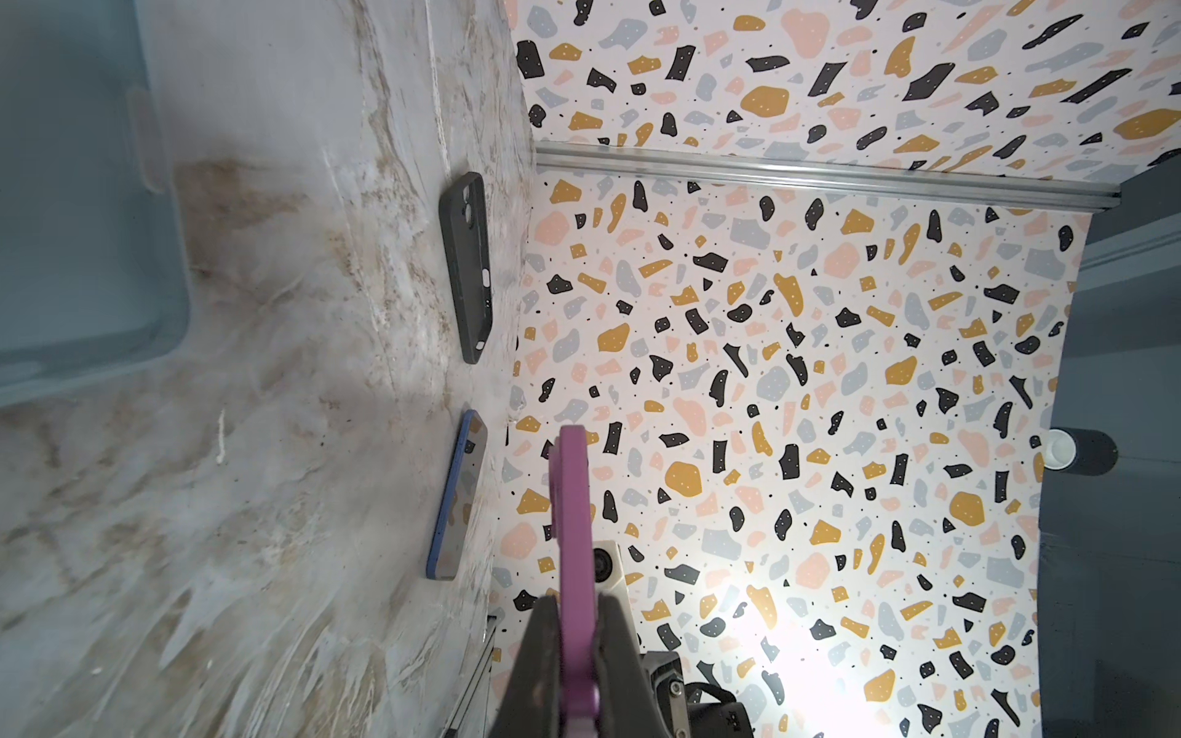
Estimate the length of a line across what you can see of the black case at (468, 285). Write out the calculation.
True span ≈ 15.4 cm
Edges: (459, 178), (475, 363)
Span in pixels = sqrt((475 - 459)^2 + (363 - 178)^2) = 186 px
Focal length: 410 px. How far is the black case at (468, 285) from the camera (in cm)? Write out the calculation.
Depth = focal length * true span / span in pixels = 410 * 15.4 / 186 = 33.9 cm
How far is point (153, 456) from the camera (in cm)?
12.2
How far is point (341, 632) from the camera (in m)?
0.230
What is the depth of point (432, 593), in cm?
36.8
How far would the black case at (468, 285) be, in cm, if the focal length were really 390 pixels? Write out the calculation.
Depth = focal length * true span / span in pixels = 390 * 15.4 / 186 = 32.3 cm
